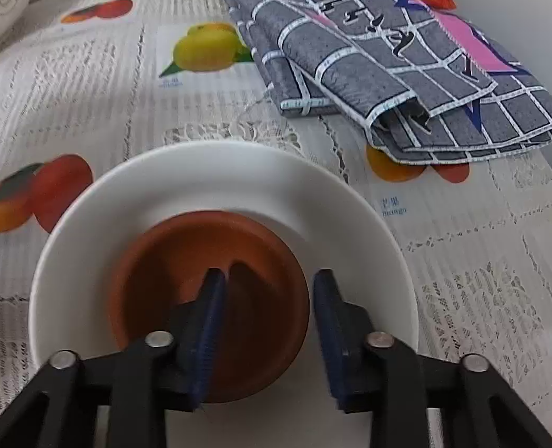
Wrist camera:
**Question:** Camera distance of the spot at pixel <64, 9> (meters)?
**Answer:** 0.256m

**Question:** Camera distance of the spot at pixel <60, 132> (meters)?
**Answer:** 0.176m

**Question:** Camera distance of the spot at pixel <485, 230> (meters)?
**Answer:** 0.178m

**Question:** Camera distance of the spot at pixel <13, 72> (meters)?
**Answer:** 0.197m

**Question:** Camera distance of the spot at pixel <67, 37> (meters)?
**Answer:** 0.225m

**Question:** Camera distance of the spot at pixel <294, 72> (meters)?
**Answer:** 0.188m

